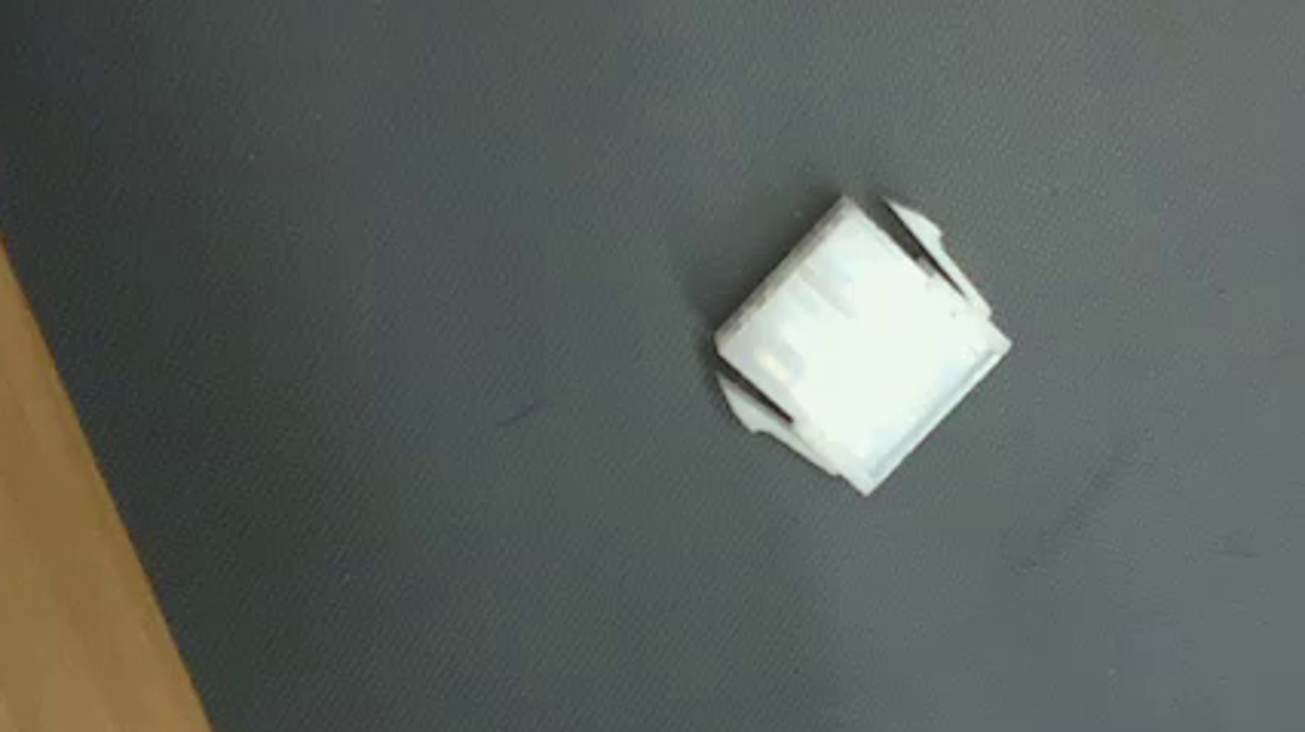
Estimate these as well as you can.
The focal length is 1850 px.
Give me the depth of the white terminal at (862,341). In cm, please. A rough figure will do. 21 centimeters
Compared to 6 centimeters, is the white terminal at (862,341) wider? no
